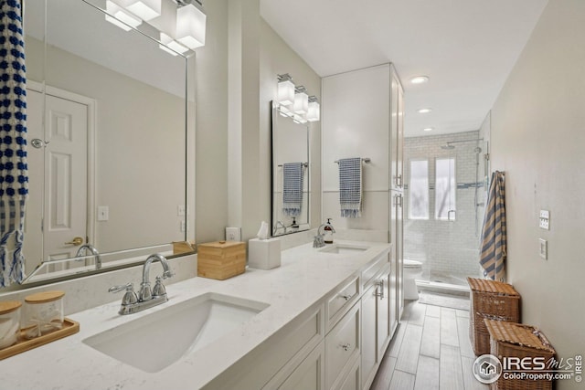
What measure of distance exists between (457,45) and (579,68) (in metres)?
1.12

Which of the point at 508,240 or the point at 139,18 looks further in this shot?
the point at 508,240

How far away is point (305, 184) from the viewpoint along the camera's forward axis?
2.59 m

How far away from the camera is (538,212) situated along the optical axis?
1.91m

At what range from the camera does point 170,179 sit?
1.32 metres

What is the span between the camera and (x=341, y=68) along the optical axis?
2754mm

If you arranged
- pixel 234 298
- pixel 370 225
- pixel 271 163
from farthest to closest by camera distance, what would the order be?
1. pixel 370 225
2. pixel 271 163
3. pixel 234 298

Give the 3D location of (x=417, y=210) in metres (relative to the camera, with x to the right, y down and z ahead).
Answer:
(2.35, 0.29, 5.34)

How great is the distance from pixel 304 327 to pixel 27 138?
1096mm

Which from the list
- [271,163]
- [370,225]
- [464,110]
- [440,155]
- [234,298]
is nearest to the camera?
[234,298]

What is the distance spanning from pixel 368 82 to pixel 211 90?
5.71 ft

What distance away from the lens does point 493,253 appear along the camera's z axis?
3.01 meters

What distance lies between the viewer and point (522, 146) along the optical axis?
2340 mm

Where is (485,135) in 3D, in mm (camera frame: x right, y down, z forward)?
(2887, -887, 4234)

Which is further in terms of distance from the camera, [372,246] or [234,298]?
[372,246]

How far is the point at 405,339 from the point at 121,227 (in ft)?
9.12

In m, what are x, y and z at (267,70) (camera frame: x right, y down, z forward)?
(-0.18, -0.90, 2.06)

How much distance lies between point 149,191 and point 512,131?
313 cm

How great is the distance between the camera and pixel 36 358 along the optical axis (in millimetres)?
702

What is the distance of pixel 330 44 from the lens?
2.32 m

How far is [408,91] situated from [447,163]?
96.1 inches

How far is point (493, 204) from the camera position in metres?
3.03

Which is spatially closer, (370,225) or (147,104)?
(147,104)
